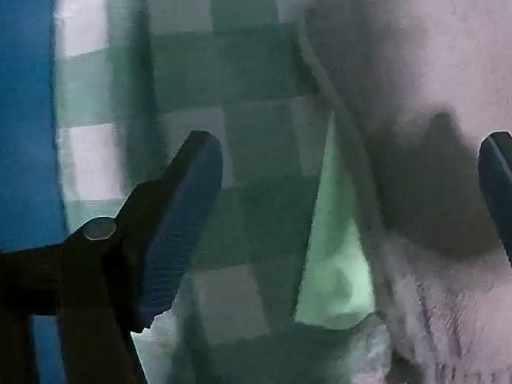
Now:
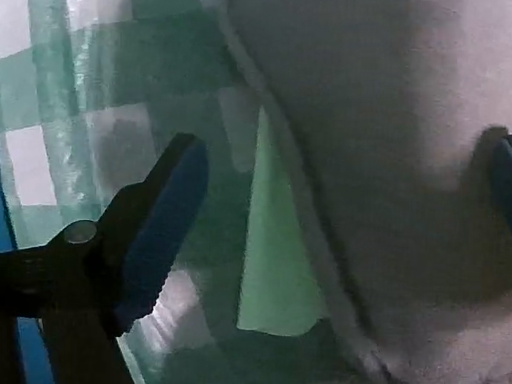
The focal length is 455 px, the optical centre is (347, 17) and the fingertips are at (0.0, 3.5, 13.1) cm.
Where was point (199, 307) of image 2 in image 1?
[258, 300]
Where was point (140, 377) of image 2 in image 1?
[189, 369]
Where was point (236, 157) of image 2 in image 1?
[304, 161]
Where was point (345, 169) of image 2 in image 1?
[406, 175]
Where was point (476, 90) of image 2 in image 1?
out of view
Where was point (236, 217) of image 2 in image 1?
[300, 217]
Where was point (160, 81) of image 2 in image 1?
[236, 87]
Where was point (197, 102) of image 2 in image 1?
[269, 109]
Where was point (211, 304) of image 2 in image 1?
[270, 298]
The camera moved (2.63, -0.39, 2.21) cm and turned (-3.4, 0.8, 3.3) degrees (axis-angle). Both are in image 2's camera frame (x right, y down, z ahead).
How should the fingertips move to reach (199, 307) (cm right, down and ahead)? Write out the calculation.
Same point in image 1: (258, 300)
Lens distortion: too large to triangulate
Estimated depth ≈ 15.0 cm
Right of the camera ≈ -6.0 cm
Down from the camera ≈ 11.7 cm
Offset = (right, down, depth) - fingertips = (-6.0, 11.7, 15.0) - (0.0, 3.5, 13.1) = (-6.0, 8.2, 1.9) cm
If I closed now, would that point be between the fingertips? no
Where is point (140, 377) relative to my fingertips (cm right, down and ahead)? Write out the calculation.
Same point in image 1: (189, 369)
Lens distortion: too large to triangulate
Estimated depth ≈ 13.6 cm
Right of the camera ≈ -9.0 cm
Down from the camera ≈ 15.6 cm
Offset = (right, down, depth) - fingertips = (-9.0, 15.6, 13.6) - (0.0, 3.5, 13.1) = (-9.0, 12.1, 0.5) cm
If I closed now, would that point be between the fingertips? no
